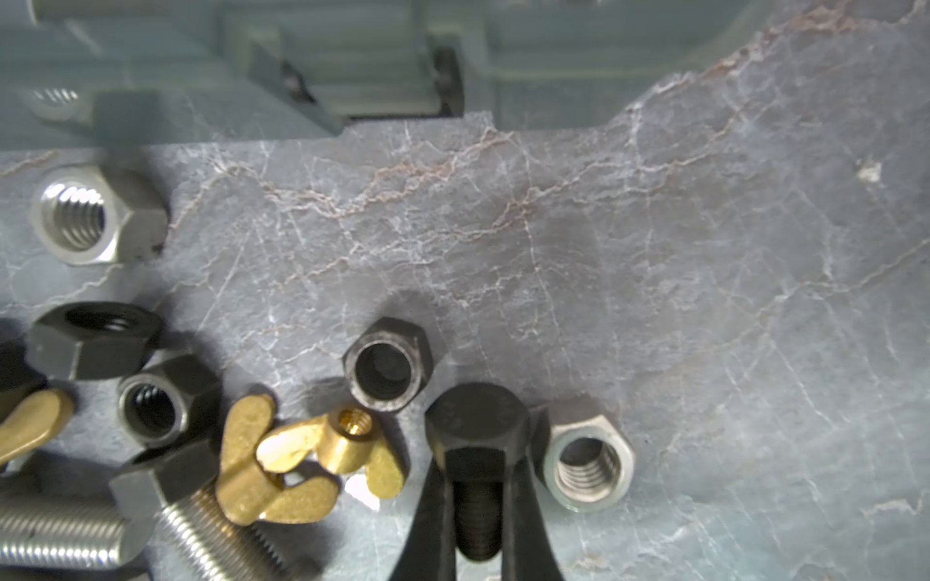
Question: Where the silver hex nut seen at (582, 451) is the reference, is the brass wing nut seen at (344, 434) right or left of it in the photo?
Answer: Left

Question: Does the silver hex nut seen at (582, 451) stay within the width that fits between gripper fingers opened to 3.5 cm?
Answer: Yep

